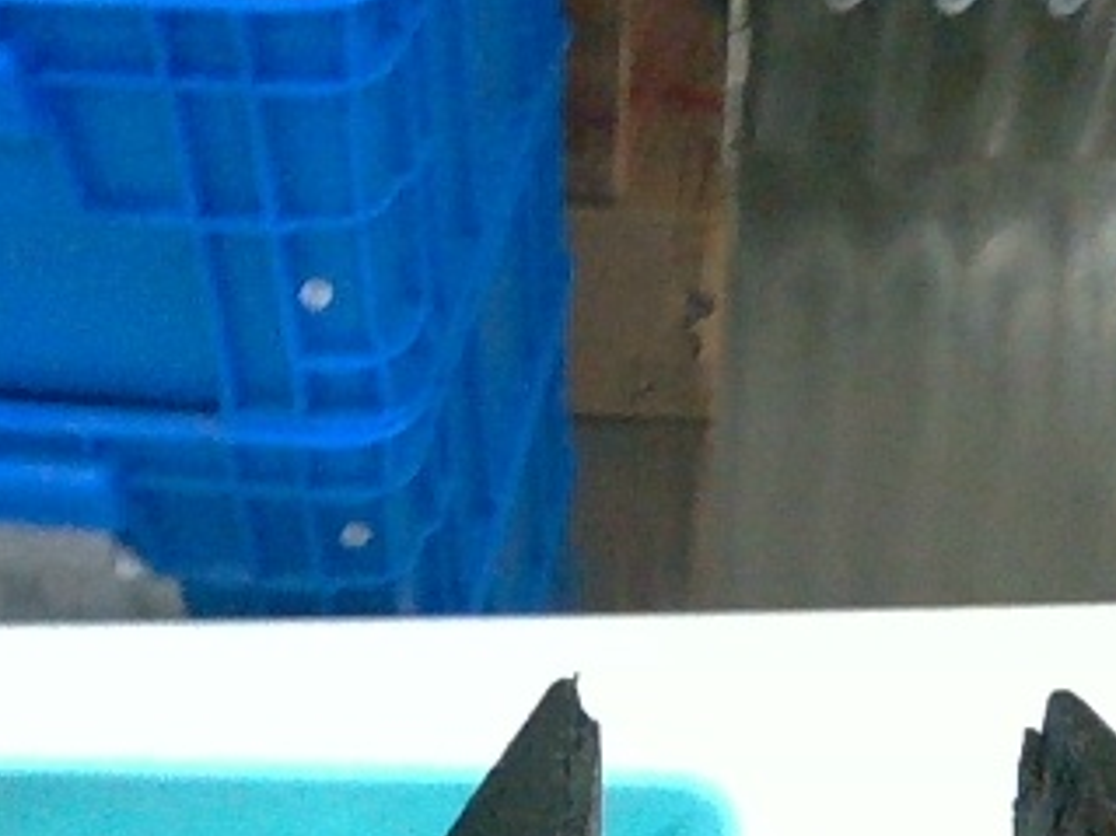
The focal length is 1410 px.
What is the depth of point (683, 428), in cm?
106.3
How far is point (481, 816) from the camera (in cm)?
8.0
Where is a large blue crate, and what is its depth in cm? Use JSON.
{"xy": [110, 194], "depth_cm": 46.2}
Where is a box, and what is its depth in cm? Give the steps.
Position in the image: (652, 253)
Edges: (652, 120), (652, 418)
Apparent span = 418 - 120 = 298 px
Real span ≈ 21.8 cm
Distance from the camera = focal length * real span / apparent span = 1410 * 21.8 / 298 = 103.1 cm
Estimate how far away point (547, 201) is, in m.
0.83
